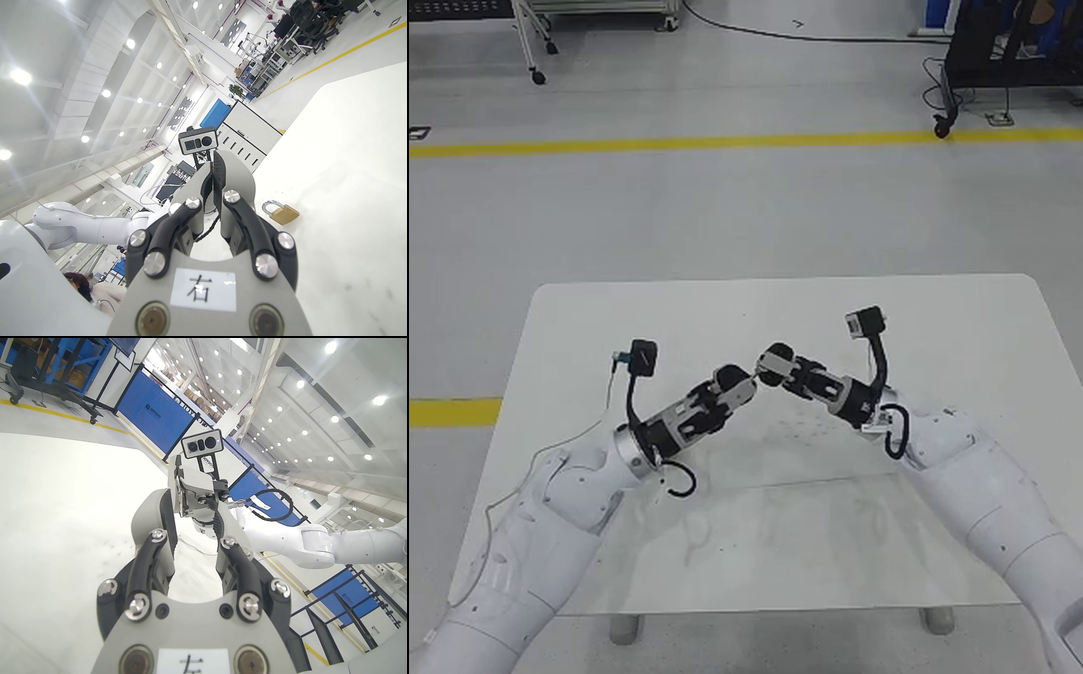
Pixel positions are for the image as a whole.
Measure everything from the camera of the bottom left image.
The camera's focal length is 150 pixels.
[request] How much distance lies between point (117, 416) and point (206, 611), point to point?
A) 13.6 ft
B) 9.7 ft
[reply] A
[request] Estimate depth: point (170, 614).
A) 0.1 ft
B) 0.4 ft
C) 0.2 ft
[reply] C
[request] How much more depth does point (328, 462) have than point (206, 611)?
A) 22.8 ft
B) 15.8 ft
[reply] B
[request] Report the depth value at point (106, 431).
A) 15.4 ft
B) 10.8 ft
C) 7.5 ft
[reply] C
